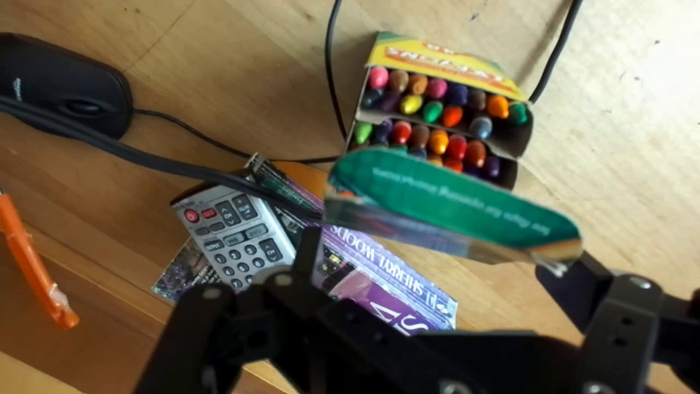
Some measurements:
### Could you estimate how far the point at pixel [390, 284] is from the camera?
About 25.1 centimetres.

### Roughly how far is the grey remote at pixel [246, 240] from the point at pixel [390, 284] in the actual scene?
About 9.3 centimetres.

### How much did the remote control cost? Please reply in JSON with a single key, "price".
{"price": "can't tell from the photo"}

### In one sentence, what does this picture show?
It shows a black gripper over a wooden surface with an open box of crayons, a remote control, a computer mouse, cables and some printed items.

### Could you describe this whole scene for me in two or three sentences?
A wooden surface holds an open box of colorful crayons, a black computer mouse, and a grey remote control resting on some printed books or cases. Black cables run across the surface, and part of an orange object shows at the left edge. Black gripper parts fill the bottom of the view.

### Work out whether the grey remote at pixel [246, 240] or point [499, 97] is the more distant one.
The grey remote at pixel [246, 240].

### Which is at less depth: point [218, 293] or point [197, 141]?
Point [218, 293].

